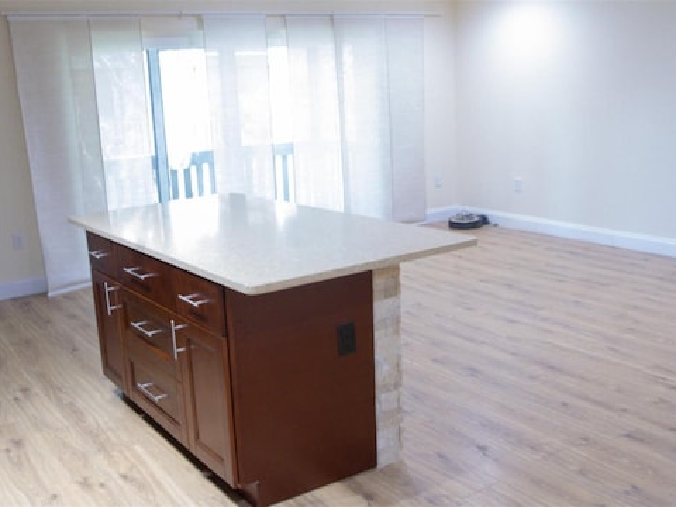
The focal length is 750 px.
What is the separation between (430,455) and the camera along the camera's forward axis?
2.94 metres

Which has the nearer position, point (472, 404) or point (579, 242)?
point (472, 404)

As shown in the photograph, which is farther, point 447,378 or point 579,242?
point 579,242

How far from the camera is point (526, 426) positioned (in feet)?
10.4

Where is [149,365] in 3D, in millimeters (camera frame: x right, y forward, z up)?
(-779, 3099, -464)

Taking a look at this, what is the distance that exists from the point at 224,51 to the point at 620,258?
11.2ft

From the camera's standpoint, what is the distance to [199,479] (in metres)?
2.79

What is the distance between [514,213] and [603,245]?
1.02 metres

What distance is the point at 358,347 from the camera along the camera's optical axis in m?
2.67

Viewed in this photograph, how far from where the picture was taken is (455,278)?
18.0 feet

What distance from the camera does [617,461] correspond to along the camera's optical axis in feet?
9.33

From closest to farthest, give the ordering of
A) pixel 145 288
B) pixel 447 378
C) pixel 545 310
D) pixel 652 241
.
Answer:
pixel 145 288
pixel 447 378
pixel 545 310
pixel 652 241

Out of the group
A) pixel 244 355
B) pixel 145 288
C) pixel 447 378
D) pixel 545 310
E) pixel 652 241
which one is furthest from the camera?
pixel 652 241

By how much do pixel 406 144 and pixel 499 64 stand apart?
3.57ft

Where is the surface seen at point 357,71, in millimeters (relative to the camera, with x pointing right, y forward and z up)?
(166, 6639, 1603)

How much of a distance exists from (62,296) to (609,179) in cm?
430

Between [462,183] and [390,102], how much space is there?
3.97ft

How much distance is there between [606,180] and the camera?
6.12m

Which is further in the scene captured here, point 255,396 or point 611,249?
point 611,249

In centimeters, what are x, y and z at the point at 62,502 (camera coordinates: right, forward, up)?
(-99, 267, -89)

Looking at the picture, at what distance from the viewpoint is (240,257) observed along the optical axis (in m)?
2.54

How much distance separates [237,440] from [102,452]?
0.85m

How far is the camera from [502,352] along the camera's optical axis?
399 cm
